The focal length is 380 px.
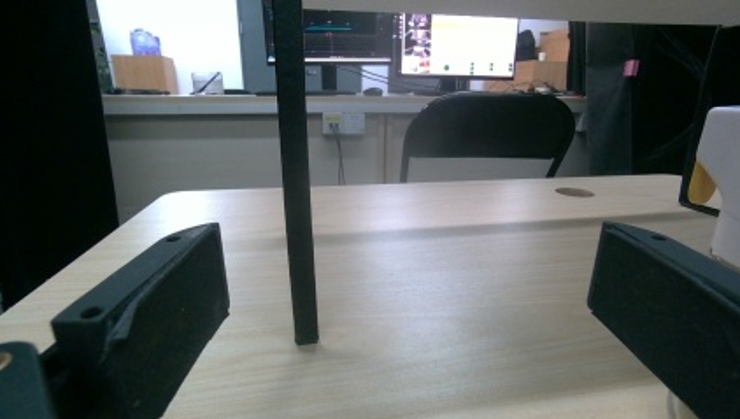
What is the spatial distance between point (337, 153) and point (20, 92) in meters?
0.972

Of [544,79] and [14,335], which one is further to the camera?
[544,79]

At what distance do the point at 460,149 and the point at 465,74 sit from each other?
984 mm

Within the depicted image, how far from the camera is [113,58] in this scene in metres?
3.724

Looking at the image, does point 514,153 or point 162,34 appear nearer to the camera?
point 514,153

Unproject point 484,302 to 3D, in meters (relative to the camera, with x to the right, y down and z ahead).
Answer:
(0.077, 0.062, 0.253)

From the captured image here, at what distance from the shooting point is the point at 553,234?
0.373 meters

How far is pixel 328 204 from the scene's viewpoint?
1.516 feet

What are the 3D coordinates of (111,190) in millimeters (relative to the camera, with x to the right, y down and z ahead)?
(-785, -59, 1147)

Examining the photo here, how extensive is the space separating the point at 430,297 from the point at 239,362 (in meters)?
0.127

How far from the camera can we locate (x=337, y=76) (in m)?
1.900

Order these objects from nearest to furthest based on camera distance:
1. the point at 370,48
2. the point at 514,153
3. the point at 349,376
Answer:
the point at 349,376 → the point at 514,153 → the point at 370,48

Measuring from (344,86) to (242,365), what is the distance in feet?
6.134

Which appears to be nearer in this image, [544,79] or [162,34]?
[544,79]

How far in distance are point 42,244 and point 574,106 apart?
2002 millimetres

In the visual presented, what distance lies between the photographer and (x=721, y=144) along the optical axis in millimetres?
128

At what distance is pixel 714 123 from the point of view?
0.131 m

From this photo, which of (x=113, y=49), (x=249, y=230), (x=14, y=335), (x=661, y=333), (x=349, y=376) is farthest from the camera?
(x=113, y=49)

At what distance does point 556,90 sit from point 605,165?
2.333 ft

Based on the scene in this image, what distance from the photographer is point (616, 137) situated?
1364 millimetres

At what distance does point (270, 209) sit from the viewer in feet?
1.449

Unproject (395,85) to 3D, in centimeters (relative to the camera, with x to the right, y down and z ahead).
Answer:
(12.8, -63.2, 193.1)

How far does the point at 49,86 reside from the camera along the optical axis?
1.038 m
